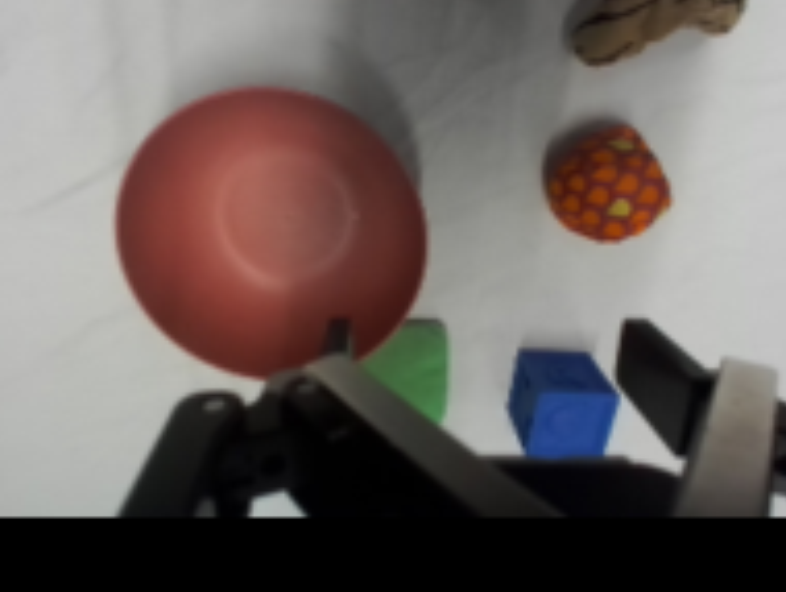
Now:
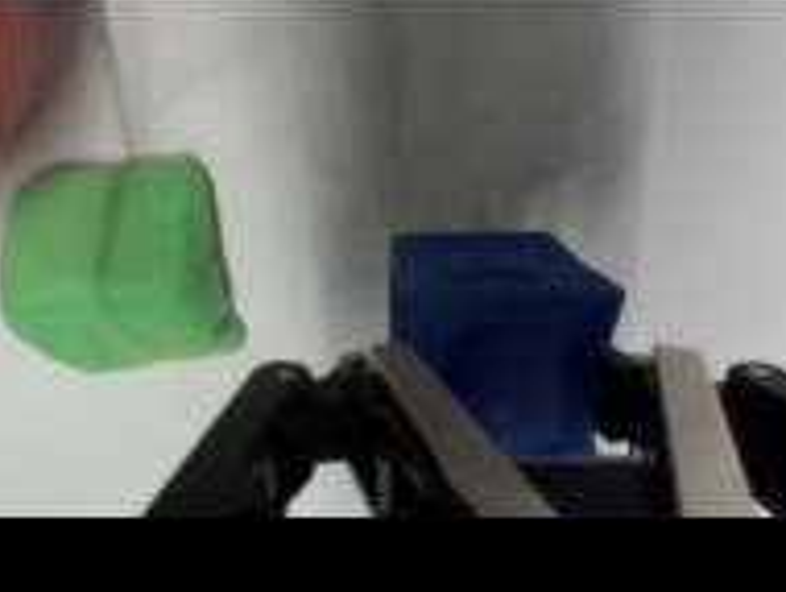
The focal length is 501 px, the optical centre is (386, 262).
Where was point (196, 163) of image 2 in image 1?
[441, 325]
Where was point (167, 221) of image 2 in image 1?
[435, 369]
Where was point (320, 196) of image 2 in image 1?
[505, 350]
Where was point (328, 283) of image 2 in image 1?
[495, 396]
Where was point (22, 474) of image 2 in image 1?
hidden
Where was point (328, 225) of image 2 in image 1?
[505, 366]
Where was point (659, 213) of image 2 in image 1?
hidden
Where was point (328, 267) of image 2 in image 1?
[498, 387]
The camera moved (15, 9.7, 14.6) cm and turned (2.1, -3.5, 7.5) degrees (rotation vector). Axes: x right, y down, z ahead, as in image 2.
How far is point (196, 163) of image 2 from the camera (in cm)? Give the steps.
In image 1: (441, 325)
Lens distortion: small
Without the rotation = (441, 325) rotated by (-2.1, 3.5, -7.5) degrees = (482, 334)
Disparity in x = 482 - 196 = 286 px
Pixels from centre = 482 - 386 = 96 px
Depth = (focal length · move right - pixels from centre · move ahead) / disparity = (501 · 15 - 96 · 14.6) / 286 = (7515 - 1401.6) / 286 = 6113.4 / 286 = 21.4 cm
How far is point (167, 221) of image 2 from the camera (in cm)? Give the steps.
In image 1: (435, 369)
Lens distortion: small
Without the rotation = (435, 369) rotated by (-2.1, 3.5, -7.5) degrees = (482, 380)
Disparity in x = 482 - 167 = 315 px
Pixels from centre = 482 - 386 = 96 px
Depth = (focal length · move right - pixels from centre · move ahead) / disparity = (501 · 15 - 96 · 14.6) / 315 = (7515 - 1401.6) / 315 = 6113.4 / 315 = 19.4 cm
